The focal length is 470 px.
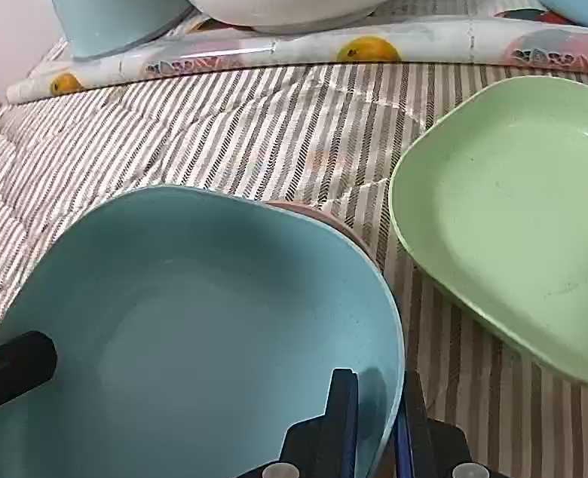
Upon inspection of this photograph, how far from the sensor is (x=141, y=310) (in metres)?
0.17

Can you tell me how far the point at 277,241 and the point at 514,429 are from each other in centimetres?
10.5

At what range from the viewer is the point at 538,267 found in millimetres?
174

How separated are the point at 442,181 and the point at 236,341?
4.67 inches

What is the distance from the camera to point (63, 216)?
26.5cm

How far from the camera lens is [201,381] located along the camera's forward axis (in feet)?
0.50

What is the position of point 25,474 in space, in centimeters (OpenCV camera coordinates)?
(-10.3, 8.2, 13.4)

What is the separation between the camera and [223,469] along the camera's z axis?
135 mm

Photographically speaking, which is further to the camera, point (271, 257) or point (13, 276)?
point (13, 276)

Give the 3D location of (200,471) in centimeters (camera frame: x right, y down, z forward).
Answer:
(-3.3, 7.4, 13.6)

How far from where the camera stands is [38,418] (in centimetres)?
14.8

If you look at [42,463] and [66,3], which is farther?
[66,3]

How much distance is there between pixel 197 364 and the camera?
15.4 cm

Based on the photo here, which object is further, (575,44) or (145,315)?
(575,44)

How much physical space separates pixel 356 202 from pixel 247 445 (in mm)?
122

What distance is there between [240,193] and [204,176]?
29 mm

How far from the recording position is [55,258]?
0.16 m

